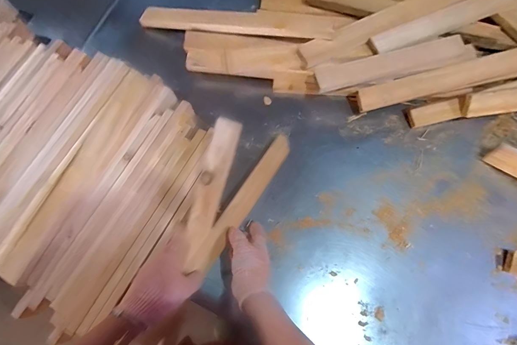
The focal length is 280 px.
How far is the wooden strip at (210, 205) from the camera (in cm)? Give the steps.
Opposite edges: (228, 119), (186, 273)
Physical size ~ 28.5 cm
Size in the image = sqrt((228 - 186)**2 + (273 - 119)**2) = 160 px
Distance from the camera = focal length * physical size / size in the image = 280 * 28.5 / 160 = 49.9 cm
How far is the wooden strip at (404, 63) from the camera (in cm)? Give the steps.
Opposite edges: (317, 83), (472, 47)
Physical size ~ 36.8 cm
Size in the image = sqrt((472 - 317)**2 + (83 - 47)**2) = 159 px
Distance from the camera = focal length * physical size / size in the image = 280 * 36.8 / 159 = 64.8 cm
